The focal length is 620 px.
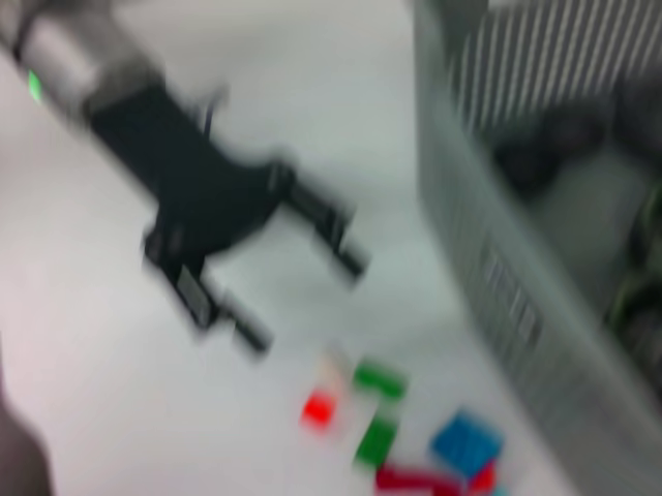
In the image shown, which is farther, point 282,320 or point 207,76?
point 207,76

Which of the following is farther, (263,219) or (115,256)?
(115,256)

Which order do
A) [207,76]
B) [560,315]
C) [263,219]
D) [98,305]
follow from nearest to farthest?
[560,315], [263,219], [98,305], [207,76]

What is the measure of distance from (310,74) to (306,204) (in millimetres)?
251

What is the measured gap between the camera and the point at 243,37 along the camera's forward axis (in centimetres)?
58.0

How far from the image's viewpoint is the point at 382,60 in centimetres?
54.6

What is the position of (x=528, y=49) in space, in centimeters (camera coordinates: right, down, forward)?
(12.7, -13.5, 42.0)

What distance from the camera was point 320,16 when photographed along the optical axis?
58.6 centimetres

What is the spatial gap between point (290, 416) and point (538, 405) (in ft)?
0.48

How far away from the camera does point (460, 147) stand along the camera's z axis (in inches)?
11.43

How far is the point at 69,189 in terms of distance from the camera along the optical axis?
50.6cm

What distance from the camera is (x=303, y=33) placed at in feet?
1.89

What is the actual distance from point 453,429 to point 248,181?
0.600 feet

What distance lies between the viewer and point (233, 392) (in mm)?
403

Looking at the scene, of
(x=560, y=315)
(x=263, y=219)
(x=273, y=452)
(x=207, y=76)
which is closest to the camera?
(x=560, y=315)

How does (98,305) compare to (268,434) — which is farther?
(98,305)

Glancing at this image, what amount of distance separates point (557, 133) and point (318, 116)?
7.38 inches

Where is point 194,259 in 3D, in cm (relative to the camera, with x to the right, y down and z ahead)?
(-6.9, 0.4, 30.6)

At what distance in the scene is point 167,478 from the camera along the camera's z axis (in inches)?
14.99

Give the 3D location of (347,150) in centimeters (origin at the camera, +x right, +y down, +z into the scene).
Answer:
(0.8, -8.1, 49.7)

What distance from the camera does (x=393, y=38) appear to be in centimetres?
55.9

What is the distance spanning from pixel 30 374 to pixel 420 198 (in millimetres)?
293

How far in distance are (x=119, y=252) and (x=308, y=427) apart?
0.20 meters
